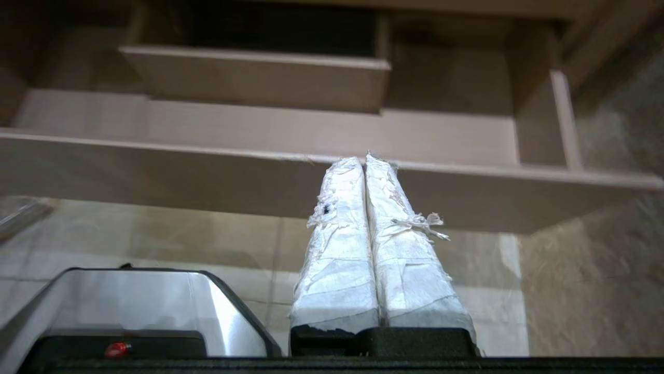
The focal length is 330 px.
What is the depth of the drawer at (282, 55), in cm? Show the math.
Actual span ≈ 42.3 cm
Edges: (123, 45), (388, 62)
Span in pixels = sqrt((388 - 123)^2 + (62 - 45)^2) = 266 px
Depth = focal length * actual span / span in pixels = 330 * 42.3 / 266 = 52.5 cm
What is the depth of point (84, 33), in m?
0.678
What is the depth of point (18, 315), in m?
0.525
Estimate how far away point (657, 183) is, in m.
0.354
